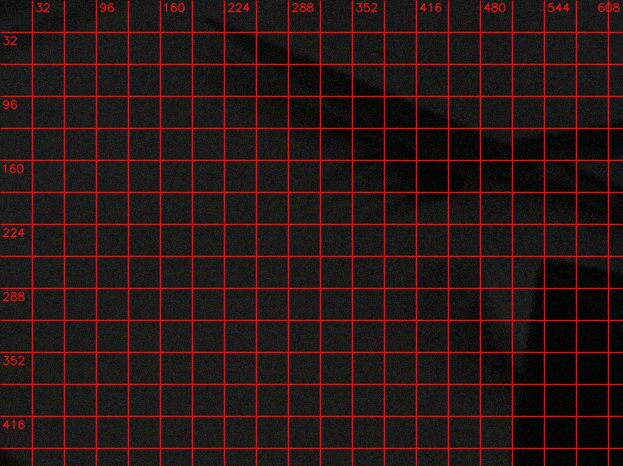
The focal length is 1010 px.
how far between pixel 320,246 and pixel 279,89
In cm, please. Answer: About 6 cm.
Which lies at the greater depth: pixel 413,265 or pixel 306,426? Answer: Probably pixel 413,265.
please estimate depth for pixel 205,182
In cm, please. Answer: Approximately 28 cm.
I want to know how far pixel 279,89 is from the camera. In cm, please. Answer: That's 32 cm.
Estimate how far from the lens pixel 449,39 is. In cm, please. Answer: Estimated at 38 cm.
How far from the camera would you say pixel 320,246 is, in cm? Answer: The depth is 29 cm.
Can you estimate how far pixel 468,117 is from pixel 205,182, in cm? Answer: Approximately 11 cm.
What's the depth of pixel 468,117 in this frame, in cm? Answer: The depth is 36 cm.
